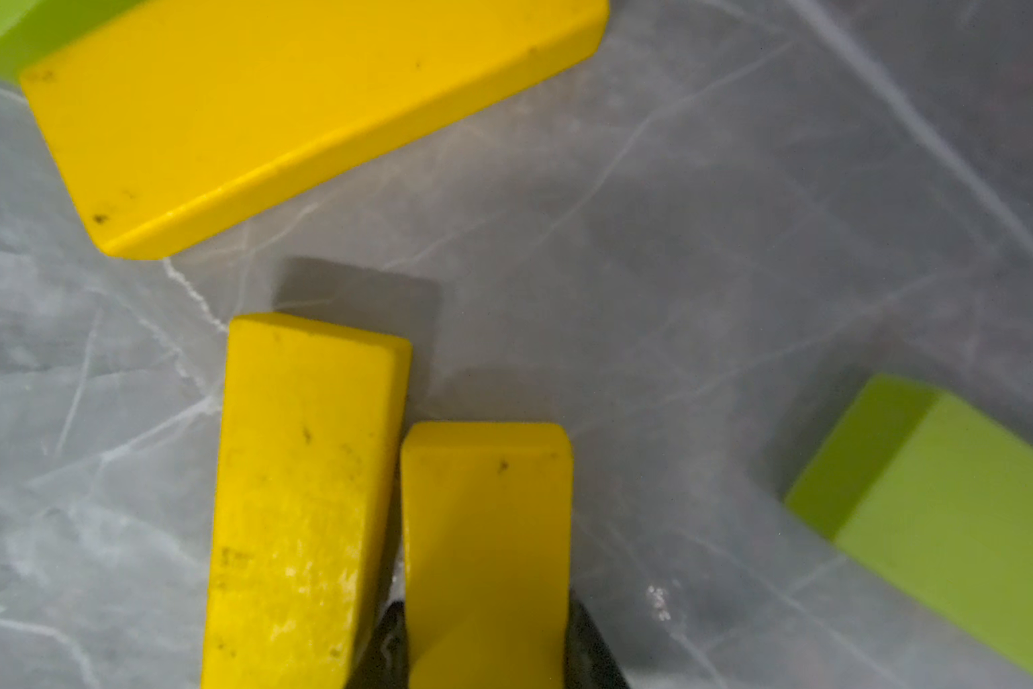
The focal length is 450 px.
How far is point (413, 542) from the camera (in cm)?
8.1
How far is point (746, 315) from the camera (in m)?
0.09
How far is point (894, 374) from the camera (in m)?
0.09
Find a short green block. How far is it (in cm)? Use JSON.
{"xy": [925, 489], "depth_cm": 7.6}
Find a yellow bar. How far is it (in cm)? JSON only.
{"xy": [316, 381], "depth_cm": 7.8}
